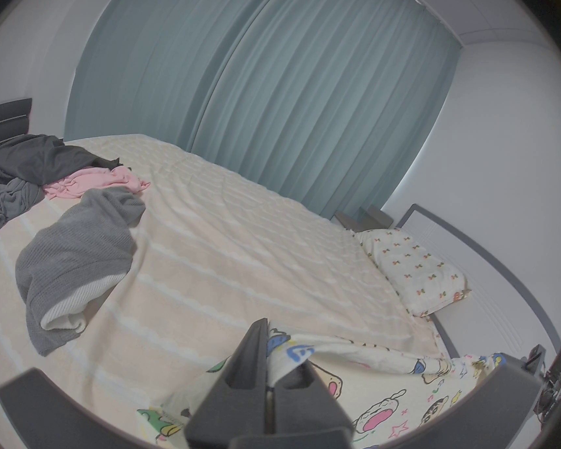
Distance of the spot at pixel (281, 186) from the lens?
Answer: 132.8 cm.
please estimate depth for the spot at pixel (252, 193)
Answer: 81.7 cm.
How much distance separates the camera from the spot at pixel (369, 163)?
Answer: 131.6 cm.
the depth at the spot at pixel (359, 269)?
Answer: 67.6 cm.
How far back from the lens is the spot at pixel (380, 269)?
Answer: 79.3 cm.
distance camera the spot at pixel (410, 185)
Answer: 121.3 cm.
